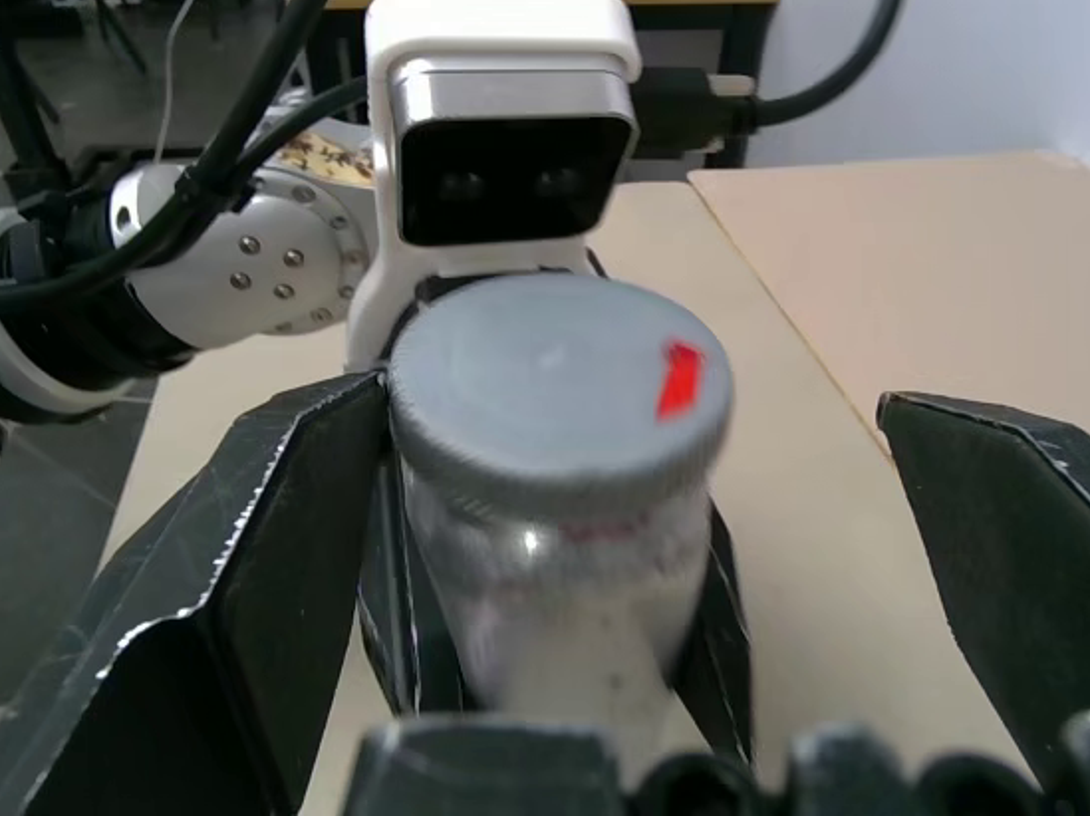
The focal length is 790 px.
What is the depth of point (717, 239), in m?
0.592
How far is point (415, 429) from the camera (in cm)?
9.2
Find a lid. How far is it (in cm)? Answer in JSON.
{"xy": [556, 398], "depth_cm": 9.4}
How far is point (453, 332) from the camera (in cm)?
11.1
